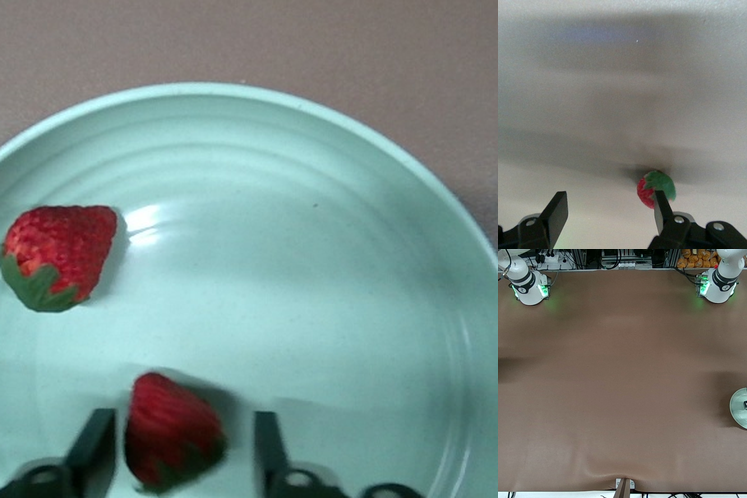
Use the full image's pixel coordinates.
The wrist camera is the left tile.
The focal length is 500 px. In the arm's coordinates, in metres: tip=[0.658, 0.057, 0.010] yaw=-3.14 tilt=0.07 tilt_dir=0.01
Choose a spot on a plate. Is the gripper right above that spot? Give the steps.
Plate: pixel (415, 276)
Going straight down, the gripper lands at: (183, 455)
Gap right in the image ≈ 0.073 m
Gap up in the image ≈ 0.059 m
Image right, in the arm's axes = (cos(yaw), sin(yaw)) = (cos(-3.14), sin(-3.14)) = (-1.000, -0.002)
Image up, in the arm's axes = (-sin(yaw), cos(yaw)) = (0.002, -1.000)
Move = gap right · image right + gap up · image up = 0.073 · (-1.000, -0.002) + 0.059 · (0.002, -1.000) = (-0.073, -0.059) m
New position = tip + move = (0.658, 0.057) + (-0.073, -0.059) = (0.585, -0.002) m
Distance to move = √((-0.073)² + (-0.059)²) = 0.094 m
Lined up (within 0.02 m)? 0.094 ≥ 0.02, so no
